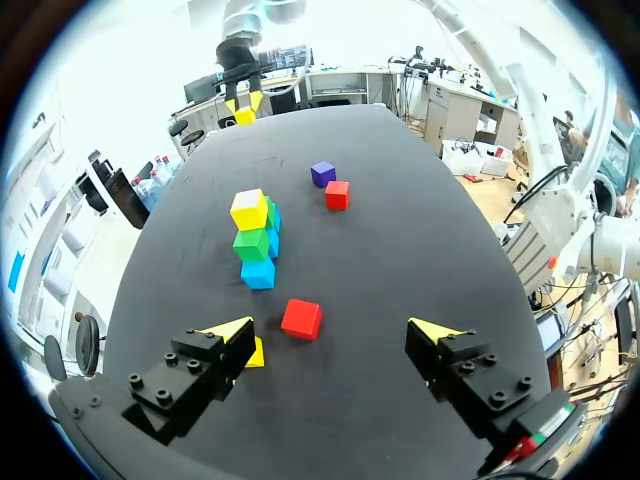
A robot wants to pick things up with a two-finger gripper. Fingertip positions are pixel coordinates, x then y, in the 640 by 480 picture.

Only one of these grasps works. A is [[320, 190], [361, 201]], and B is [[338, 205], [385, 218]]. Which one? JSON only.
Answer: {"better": "A", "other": "finger_hits_object"}

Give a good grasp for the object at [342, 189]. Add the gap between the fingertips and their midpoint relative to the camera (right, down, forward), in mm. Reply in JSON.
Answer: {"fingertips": [[321, 199], [355, 200]], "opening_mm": 52, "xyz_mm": [13, -68, 314]}

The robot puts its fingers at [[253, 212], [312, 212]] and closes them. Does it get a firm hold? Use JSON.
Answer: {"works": false, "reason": "finger_hits_object"}

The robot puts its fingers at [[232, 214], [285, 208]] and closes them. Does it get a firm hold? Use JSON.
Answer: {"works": true}

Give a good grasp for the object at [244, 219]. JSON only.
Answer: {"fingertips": [[229, 220], [284, 218]]}

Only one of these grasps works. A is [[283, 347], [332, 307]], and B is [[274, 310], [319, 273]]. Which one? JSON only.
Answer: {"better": "A", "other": "slips"}

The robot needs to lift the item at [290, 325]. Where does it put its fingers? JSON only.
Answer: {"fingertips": [[280, 317], [330, 328]]}

